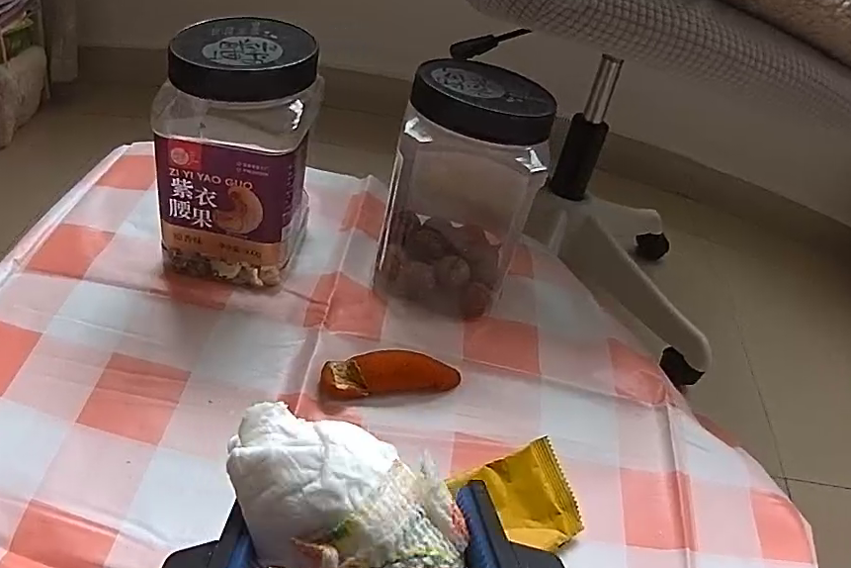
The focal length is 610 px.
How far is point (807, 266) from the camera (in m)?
1.133
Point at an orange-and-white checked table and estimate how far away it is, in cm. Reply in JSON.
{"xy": [61, 410], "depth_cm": 33.4}
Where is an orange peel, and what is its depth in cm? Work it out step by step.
Location: (389, 377)
Endpoints: (319, 380), (456, 368)
Size in the image = sqrt((456 - 319)^2 + (380 - 368)^2) = 138 px
True size: about 8.6 cm
Depth = focal length * true size / size in the image = 610 * 8.6 / 138 = 38.0 cm
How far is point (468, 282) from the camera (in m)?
0.426
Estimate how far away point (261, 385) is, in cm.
36.8
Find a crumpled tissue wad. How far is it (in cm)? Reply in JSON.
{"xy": [368, 548], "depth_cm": 9.7}
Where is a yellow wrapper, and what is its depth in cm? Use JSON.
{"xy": [538, 504], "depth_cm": 32.2}
